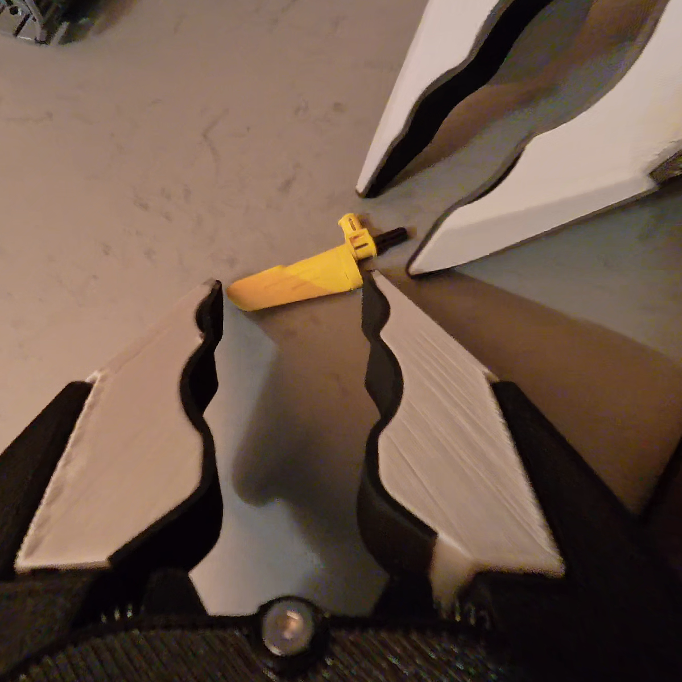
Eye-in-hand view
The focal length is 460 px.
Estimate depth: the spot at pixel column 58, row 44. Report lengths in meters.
Roughly 0.177m from the viewpoint.
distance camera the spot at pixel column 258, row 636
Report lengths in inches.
Depth: 2.0in.
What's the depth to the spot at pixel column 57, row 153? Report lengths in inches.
6.6in.
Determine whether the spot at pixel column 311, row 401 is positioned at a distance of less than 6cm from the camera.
No
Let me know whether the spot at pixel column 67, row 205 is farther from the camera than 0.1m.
Yes
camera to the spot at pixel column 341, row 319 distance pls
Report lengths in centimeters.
I'd say 15.2cm.
